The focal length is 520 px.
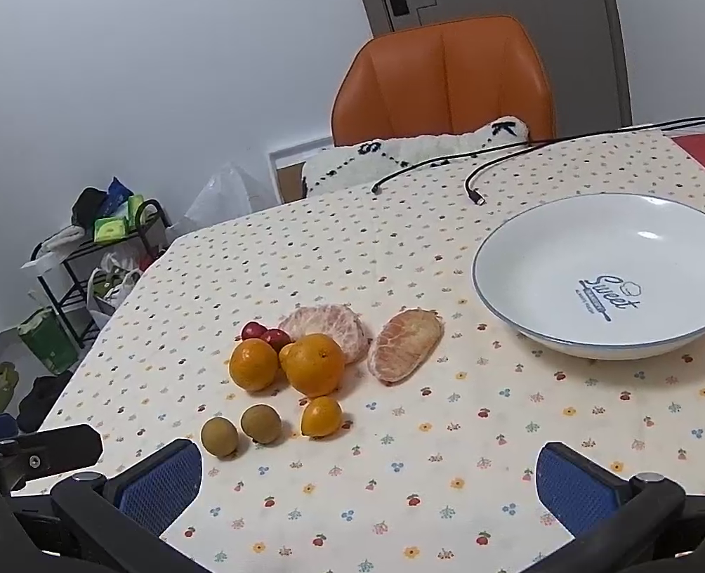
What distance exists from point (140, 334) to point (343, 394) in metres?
0.278

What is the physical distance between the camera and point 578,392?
11.61 inches

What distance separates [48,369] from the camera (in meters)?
2.089

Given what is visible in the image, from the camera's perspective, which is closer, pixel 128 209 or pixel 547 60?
pixel 547 60

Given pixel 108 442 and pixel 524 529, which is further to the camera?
pixel 108 442

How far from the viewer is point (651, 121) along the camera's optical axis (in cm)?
151.8

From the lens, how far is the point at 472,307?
15.75 inches

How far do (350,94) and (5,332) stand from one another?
243.8 cm

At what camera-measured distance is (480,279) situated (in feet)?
1.194

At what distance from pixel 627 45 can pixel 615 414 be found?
5.776 feet

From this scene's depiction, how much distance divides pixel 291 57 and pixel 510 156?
1.323m

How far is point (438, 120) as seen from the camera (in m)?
1.053

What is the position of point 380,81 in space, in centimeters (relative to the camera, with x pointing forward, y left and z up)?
(105.3, -5.8, 43.3)

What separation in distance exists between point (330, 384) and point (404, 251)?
19.7 centimetres

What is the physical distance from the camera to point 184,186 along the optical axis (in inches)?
78.34

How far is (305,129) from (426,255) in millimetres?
1494

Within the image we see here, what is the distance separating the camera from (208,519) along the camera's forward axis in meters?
0.293

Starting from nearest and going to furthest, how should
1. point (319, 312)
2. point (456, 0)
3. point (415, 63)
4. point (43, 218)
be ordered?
point (319, 312) → point (415, 63) → point (456, 0) → point (43, 218)

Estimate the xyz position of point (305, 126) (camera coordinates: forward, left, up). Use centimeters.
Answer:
(185.5, 17.1, 58.6)

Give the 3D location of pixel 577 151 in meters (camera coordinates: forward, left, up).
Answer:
(0.608, -0.282, 0.175)

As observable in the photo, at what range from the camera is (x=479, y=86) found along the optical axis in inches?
38.25

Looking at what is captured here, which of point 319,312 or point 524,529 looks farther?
point 319,312

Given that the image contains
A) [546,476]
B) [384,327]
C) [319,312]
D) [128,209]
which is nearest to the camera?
[546,476]
